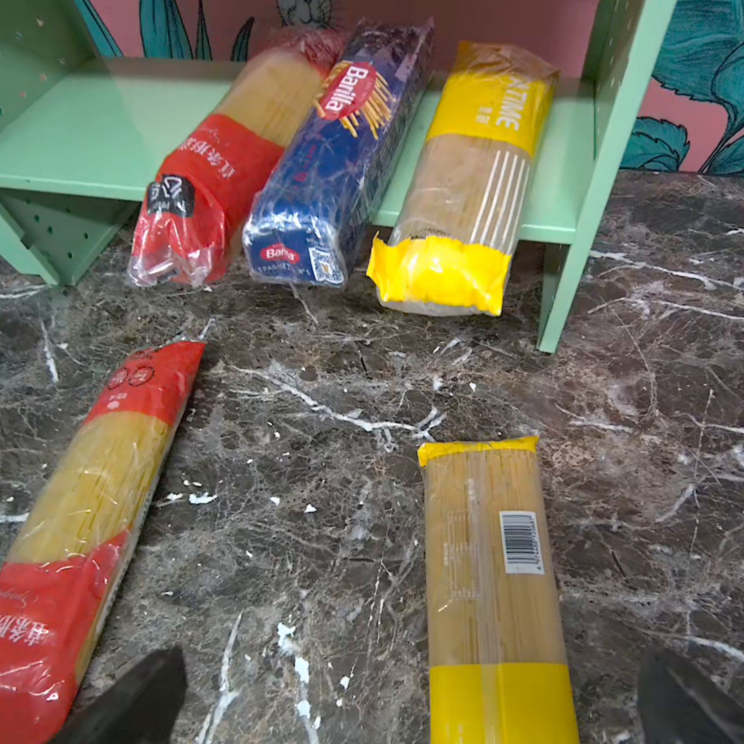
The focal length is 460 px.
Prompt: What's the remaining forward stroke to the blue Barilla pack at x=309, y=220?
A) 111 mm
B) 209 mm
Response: B

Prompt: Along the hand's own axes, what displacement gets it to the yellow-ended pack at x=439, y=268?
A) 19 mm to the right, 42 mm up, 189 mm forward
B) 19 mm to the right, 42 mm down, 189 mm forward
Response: A

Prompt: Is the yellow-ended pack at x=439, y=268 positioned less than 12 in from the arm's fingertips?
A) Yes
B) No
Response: A

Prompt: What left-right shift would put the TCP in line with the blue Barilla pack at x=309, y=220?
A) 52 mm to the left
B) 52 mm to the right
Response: A

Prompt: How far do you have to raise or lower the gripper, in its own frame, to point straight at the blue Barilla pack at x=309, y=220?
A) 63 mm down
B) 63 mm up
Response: B

